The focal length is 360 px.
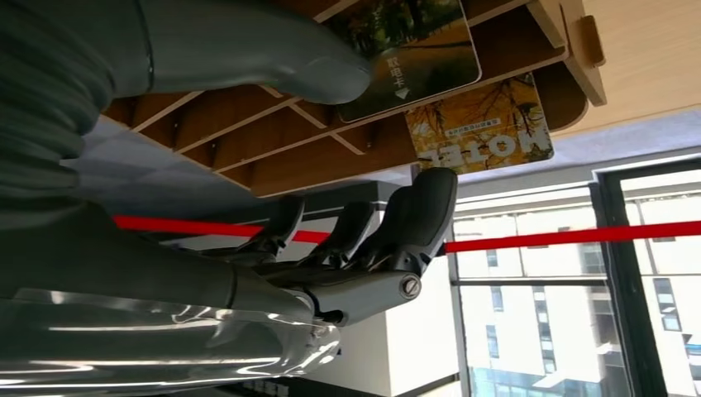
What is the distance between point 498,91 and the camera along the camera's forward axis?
6.44 inches

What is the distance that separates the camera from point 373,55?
0.138 metres
